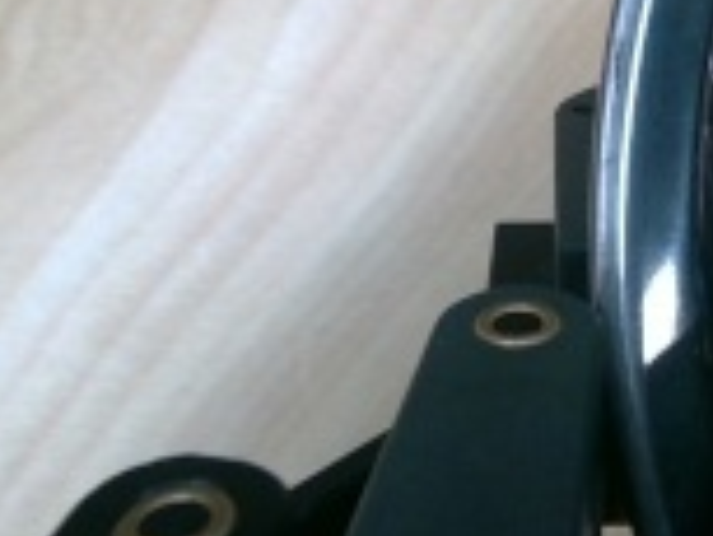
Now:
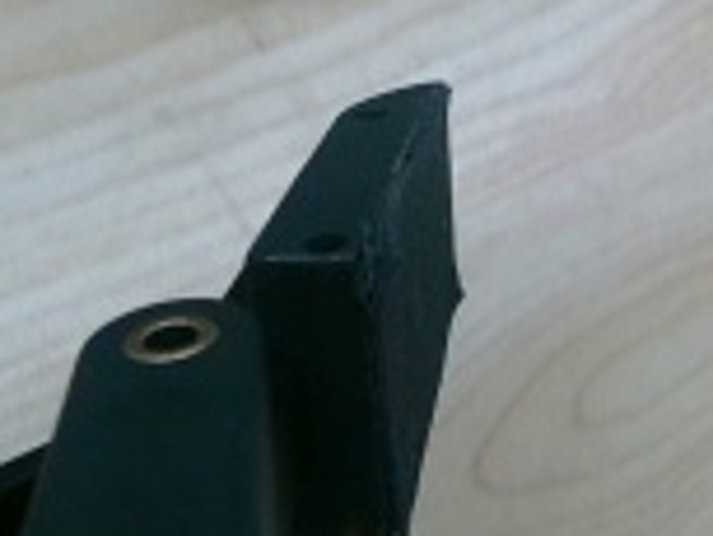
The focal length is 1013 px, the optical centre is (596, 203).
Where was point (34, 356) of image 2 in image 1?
out of view
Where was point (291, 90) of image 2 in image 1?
out of view
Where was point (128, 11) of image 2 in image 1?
out of view
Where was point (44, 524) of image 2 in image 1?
on the gripper
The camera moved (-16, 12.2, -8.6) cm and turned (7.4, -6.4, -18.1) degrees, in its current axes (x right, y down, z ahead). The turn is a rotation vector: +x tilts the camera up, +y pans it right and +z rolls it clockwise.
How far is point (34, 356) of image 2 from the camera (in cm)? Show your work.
Match in image 1: out of view, so can't triangulate
Depth by eye ≈ 17.0 cm
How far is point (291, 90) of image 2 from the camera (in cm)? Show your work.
Match in image 1: out of view, so can't triangulate
Depth by eye ≈ 20.7 cm
